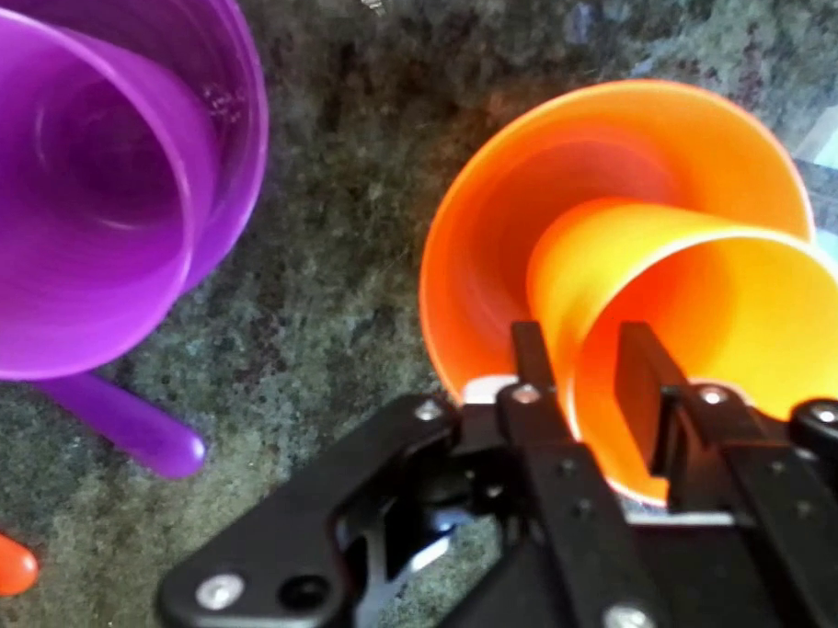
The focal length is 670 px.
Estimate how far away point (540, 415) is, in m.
0.12
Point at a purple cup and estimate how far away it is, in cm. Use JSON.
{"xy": [28, 206], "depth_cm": 19.5}
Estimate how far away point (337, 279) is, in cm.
23.9
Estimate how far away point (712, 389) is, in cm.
13.1
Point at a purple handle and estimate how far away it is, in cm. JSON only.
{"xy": [130, 427], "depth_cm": 24.2}
